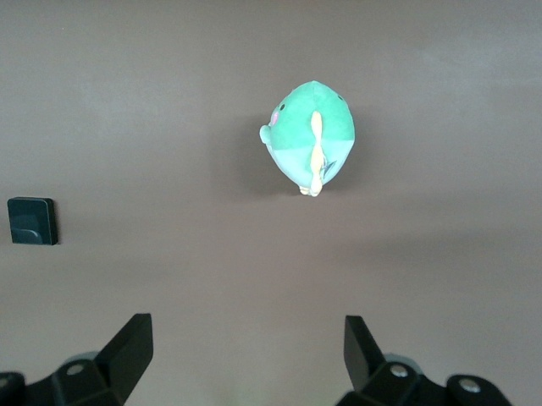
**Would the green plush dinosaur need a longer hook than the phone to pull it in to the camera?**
No

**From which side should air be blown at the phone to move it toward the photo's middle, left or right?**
Left

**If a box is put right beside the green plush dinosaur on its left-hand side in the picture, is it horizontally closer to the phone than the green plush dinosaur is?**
Yes

